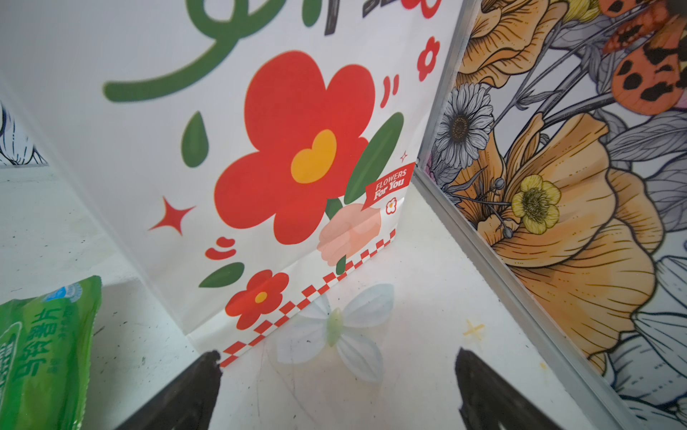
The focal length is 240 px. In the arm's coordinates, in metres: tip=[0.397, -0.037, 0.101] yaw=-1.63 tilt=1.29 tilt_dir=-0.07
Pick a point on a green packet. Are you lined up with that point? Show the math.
Green packet: pixel (70, 306)
Going straight down, the gripper lands at: (326, 423)
Offset right in the picture ≈ -0.162 m
Offset up in the picture ≈ 0.044 m
Picture right, in the arm's axes = (cos(yaw), sin(yaw)) = (cos(-1.63), sin(-1.63)) = (-0.059, -0.998)
Picture up, in the arm's axes = (-sin(yaw), cos(yaw)) = (0.998, -0.059)
Move = offset right × picture right + offset up × picture up = -0.162 × (-0.059, -0.998) + 0.044 × (0.998, -0.059) = (0.053, 0.159) m
Target = tip + move = (0.397, -0.037) + (0.053, 0.159) = (0.450, 0.122) m
Length of the move = √(0.053² + 0.159²) = 0.168 m
Lined up (within 0.02 m)? 0.168 ≥ 0.02, so no
